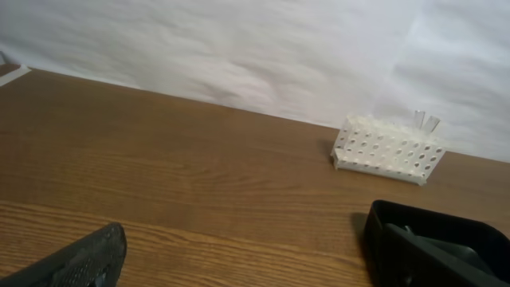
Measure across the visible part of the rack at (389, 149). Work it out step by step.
Physical span ~ 18.5 cm
Edges: (340, 132), (444, 152)
Span in the image = sqrt((444 - 340)**2 + (152 - 132)**2) = 106 px
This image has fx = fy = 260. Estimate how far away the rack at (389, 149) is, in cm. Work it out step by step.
Distance from the camera = focal length * physical span / span in the image = 260 * 18.5 / 106 = 45.4 cm
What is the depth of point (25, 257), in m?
0.242
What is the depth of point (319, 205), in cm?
38.8
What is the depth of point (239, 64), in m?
0.585
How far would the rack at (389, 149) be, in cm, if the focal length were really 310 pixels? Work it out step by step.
Distance from the camera = focal length * physical span / span in the image = 310 * 18.5 / 106 = 54.1 cm
